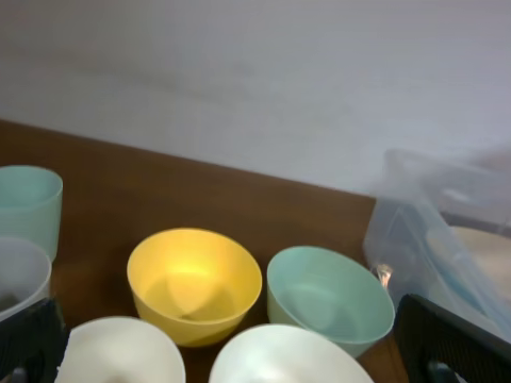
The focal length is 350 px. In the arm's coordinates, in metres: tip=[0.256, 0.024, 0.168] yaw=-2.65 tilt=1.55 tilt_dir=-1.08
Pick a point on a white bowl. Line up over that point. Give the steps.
White bowl: at (277, 352)
Spot straight below the gripper: below the image
Gap right in the image ≈ 0.065 m
Gap up in the image ≈ 0.114 m
Image right, in the arm's axes = (cos(yaw), sin(yaw)) = (cos(-2.65), sin(-2.65)) = (-0.882, -0.472)
Image up, in the arm's axes = (-sin(yaw), cos(yaw)) = (0.472, -0.882)
Move = gap right × image right + gap up × image up = 0.065 × (-0.882, -0.472) + 0.114 × (0.472, -0.882) = (-0.004, -0.131) m
Target = tip + move = (0.256, 0.024) + (-0.004, -0.131) = (0.252, -0.107) m
Length of the move = √((-0.004)² + (-0.131)²) = 0.131 m
Lined up to begin with (within 0.02 m)? 0.131 ≥ 0.02, so no
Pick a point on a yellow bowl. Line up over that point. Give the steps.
Yellow bowl: at (194, 272)
Spot straight below the gripper: below the image
Gap right in the image ≈ -0.008 m
Gap up in the image ≈ 0.216 m
Image right, in the arm's axes = (cos(yaw), sin(yaw)) = (cos(-2.65), sin(-2.65)) = (-0.882, -0.472)
Image up, in the arm's axes = (-sin(yaw), cos(yaw)) = (0.472, -0.882)
Move = gap right × image right + gap up × image up = -0.008 × (-0.882, -0.472) + 0.216 × (0.472, -0.882) = (0.109, -0.187) m
Target = tip + move = (0.256, 0.024) + (0.109, -0.187) = (0.365, -0.163) m
Length of the move = √(0.109² + (-0.187)²) = 0.216 m
Lined up to begin with (within 0.02 m)? 0.216 ≥ 0.02, so no
